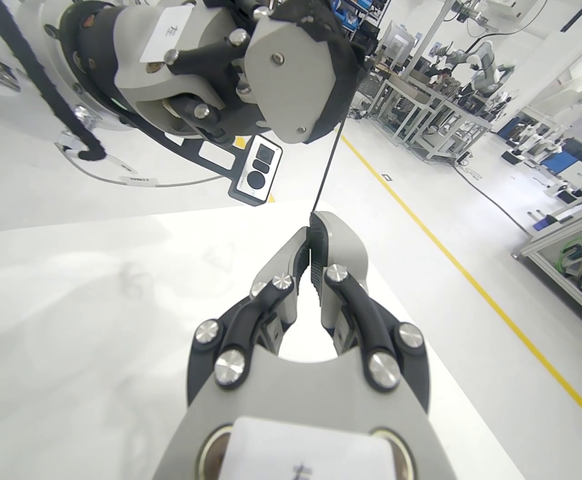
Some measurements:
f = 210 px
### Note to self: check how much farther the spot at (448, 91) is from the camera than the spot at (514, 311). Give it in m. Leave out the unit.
1.54

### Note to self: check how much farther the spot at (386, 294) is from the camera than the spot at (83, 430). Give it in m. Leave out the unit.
0.26

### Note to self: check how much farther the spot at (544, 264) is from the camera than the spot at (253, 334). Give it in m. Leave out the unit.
2.09

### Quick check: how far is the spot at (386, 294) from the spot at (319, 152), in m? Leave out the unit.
2.02

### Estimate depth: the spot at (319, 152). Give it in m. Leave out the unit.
2.23

